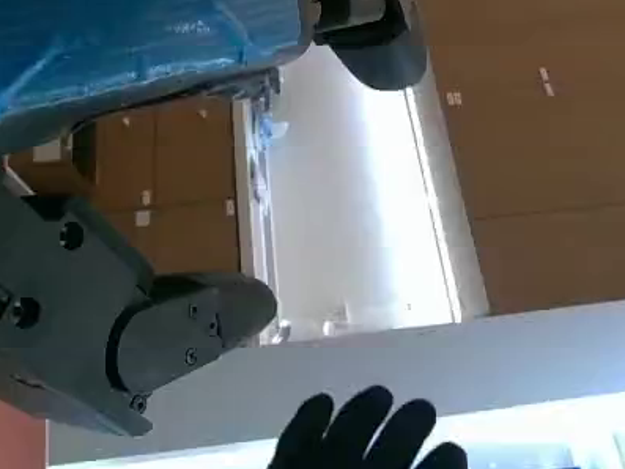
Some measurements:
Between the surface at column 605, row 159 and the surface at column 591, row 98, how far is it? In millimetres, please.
It's about 233mm.
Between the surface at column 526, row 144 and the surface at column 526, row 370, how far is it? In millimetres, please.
It's about 1130mm.
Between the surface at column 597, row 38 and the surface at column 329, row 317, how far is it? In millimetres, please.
It's about 1323mm.
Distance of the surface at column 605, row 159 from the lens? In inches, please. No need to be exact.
Roughly 73in from the viewpoint.
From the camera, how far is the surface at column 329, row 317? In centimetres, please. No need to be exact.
About 212cm.
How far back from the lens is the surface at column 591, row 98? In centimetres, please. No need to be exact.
The depth is 196cm.
